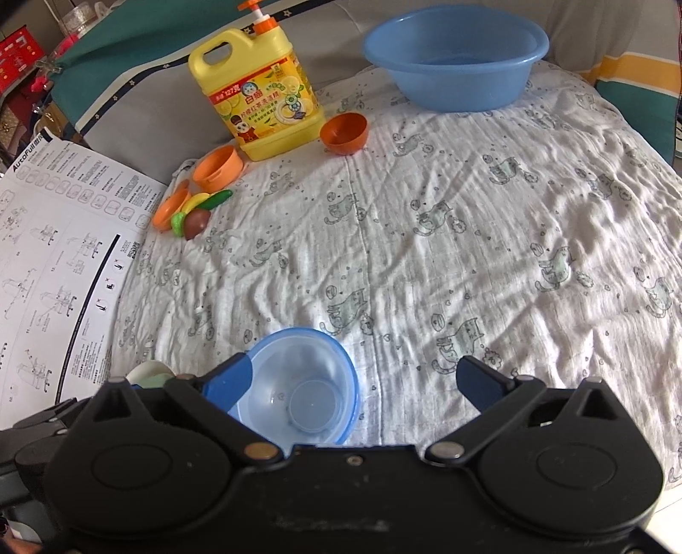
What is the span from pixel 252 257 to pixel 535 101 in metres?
0.444

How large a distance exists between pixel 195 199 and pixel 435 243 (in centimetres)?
39.8

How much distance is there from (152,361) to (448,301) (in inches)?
13.03

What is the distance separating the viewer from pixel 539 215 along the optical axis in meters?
0.257

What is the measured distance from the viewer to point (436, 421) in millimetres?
205

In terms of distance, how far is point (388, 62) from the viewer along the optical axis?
1.070ft

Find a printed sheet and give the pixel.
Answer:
[55,264]

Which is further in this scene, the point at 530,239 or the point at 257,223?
the point at 257,223

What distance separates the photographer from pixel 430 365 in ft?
0.752

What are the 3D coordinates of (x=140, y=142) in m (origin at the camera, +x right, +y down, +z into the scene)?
(-0.519, -0.339, 0.592)

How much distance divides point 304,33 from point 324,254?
448 millimetres

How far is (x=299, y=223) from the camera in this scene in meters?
0.369

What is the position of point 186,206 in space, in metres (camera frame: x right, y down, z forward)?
(-0.278, -0.125, 0.467)

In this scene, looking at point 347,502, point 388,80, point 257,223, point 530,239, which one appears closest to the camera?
point 347,502

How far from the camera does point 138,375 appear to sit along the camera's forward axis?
1.042ft

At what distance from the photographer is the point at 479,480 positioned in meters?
0.046

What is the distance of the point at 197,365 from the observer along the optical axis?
31.1 centimetres

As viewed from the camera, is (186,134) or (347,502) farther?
(186,134)
